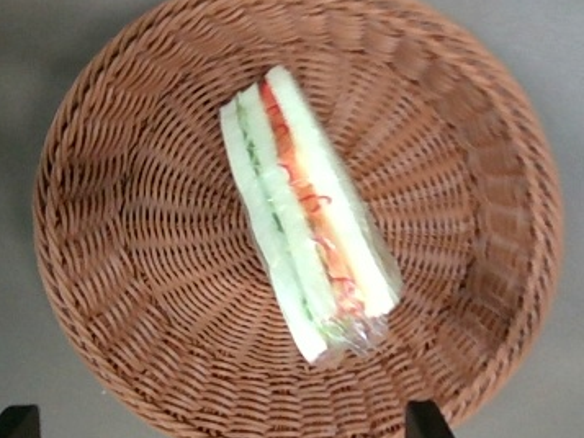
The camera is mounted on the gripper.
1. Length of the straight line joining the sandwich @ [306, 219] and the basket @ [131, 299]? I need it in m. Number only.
0.163
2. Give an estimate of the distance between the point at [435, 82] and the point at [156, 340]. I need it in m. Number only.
0.236
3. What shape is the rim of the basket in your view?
Roughly round
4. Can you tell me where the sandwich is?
In the basket
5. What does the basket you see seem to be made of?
It seems to be made of woven brown wicker.
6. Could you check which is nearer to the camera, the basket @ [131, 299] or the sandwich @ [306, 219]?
sandwich
